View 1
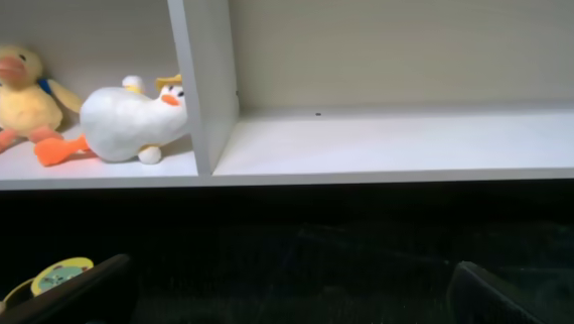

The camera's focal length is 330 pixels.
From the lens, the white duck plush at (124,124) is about 0.33 meters away.
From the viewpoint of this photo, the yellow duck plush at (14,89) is 0.39 meters away.
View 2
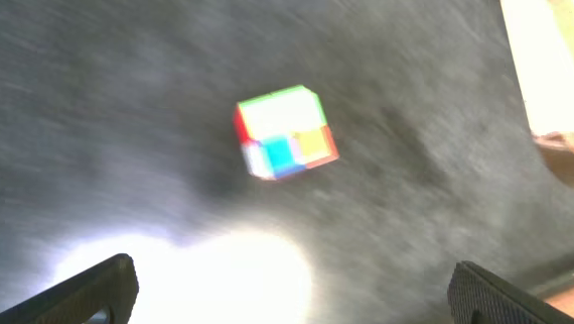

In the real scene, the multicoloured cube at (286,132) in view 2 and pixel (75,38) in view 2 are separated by 0.18 meters, point to point.
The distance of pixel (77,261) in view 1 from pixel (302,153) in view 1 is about 0.26 meters.
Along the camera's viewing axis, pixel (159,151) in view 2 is 0.26 meters out.
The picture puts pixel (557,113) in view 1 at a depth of 0.43 meters.
